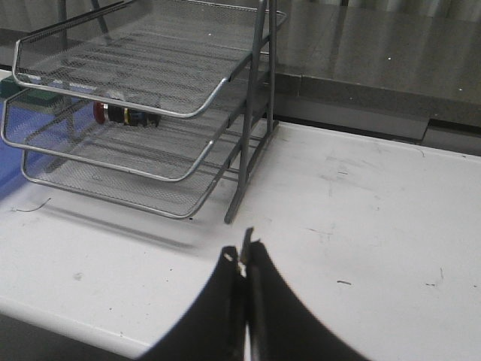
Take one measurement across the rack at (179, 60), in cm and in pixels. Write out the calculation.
Actual span ≈ 35.5 cm
Edge pixels: (23, 90), (272, 113)
Span in the image = sqrt((272 - 23)^2 + (113 - 90)^2) = 250 px
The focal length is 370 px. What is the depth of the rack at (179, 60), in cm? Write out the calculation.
Distance = focal length * actual span / span in the image = 370 * 35.5 / 250 = 52.5 cm
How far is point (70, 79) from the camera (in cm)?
43.2
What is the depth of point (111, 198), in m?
0.443
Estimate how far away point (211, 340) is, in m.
0.067
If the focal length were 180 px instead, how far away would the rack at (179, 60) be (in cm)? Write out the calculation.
Distance = focal length * actual span / span in the image = 180 * 35.5 / 250 = 25.6 cm
